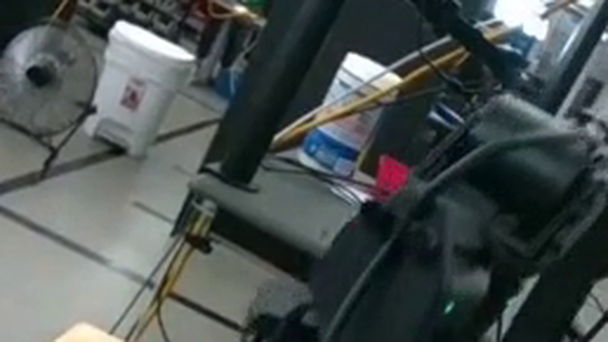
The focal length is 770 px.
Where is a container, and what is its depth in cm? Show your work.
Pixel: (149, 67)
Opposite edges: (107, 140), (158, 36)
Apparent span = √((158 - 107)² + (140 - 36)²) = 116 px
Real span ≈ 56.7 cm
Distance = focal length · real span / apparent span = 770 · 56.7 / 116 = 376.4 cm
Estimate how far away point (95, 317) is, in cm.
252.6
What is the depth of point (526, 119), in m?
0.39
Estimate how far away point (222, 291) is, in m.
3.13
